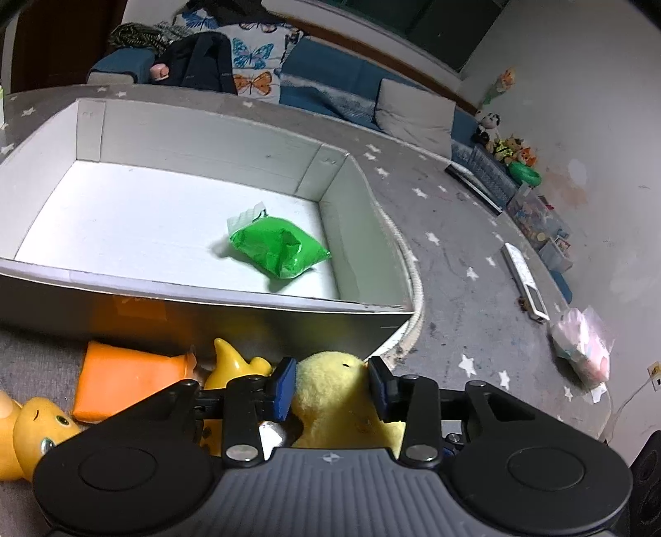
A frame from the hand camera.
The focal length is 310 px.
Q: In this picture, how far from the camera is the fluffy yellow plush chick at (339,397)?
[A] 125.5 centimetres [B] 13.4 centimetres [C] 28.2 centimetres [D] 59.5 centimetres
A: [B] 13.4 centimetres
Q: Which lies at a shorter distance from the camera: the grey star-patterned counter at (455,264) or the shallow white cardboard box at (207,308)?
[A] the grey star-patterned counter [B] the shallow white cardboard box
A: [B] the shallow white cardboard box
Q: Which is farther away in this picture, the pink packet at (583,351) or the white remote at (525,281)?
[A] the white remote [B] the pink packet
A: [A] the white remote
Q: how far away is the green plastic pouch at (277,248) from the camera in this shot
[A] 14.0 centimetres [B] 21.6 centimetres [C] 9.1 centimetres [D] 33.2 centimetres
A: [B] 21.6 centimetres
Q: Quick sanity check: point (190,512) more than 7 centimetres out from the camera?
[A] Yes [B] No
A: [B] No
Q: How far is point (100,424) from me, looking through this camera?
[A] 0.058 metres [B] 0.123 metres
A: [A] 0.058 metres
